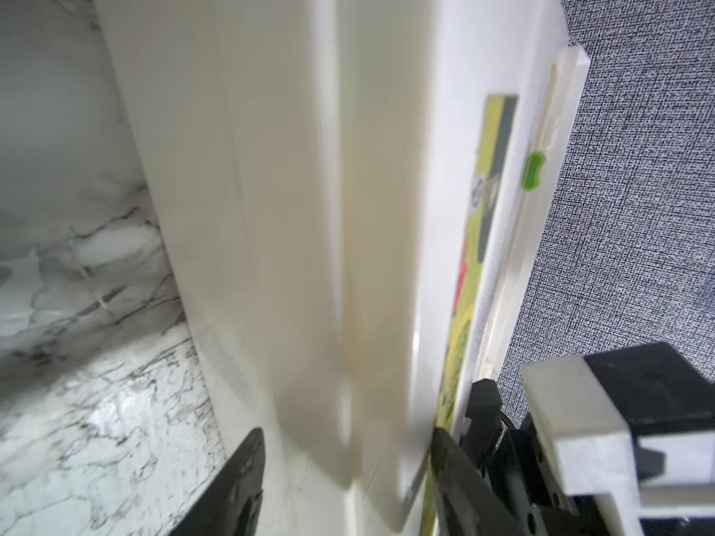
what depth is the surface at (219, 408) at
[m] Round it. Return JSON. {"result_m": 0.12}
The surface at (20, 277) — depth? [m] Round it. Return JSON. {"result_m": 0.06}
Identify whichever of the surface at (678, 436) and the surface at (219, 462) lies farther from the camera. Return JSON. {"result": "surface at (219, 462)"}
How far is the surface at (687, 214) from me, looking through this camera? [m] Round it. Return JSON. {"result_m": 0.48}
Checking: how far is the surface at (82, 269) from my camera right now? [m] Round it. Return JSON. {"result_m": 0.07}
i need the depth for the surface at (597, 378)
[m] Round it. Return JSON. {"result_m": 0.10}
